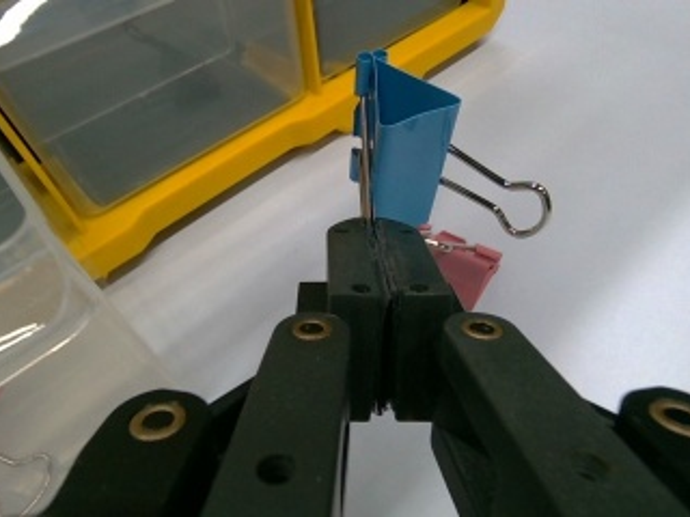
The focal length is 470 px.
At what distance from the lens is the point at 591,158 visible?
0.724 ft

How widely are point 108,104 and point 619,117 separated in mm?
236

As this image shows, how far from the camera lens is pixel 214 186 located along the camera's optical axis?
0.205 m

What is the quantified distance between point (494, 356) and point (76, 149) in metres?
0.160

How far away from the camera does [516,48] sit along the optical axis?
11.17 inches

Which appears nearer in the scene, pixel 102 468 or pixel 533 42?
pixel 102 468

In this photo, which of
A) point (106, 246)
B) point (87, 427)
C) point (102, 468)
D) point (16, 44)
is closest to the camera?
point (102, 468)

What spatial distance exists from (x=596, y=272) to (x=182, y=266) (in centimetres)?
16.7

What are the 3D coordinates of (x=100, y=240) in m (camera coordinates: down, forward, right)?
(-0.007, 0.177, -0.094)

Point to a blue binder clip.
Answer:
(406, 138)

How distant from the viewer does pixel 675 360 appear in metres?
0.158

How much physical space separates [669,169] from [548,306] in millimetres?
101

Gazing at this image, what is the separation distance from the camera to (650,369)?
0.157 metres

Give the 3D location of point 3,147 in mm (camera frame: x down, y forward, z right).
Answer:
(-35, 145, -108)

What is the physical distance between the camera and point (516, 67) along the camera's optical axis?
27.1 cm

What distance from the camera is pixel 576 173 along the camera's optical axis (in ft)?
0.707

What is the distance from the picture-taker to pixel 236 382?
0.164 metres

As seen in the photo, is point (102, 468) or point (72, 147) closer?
point (102, 468)
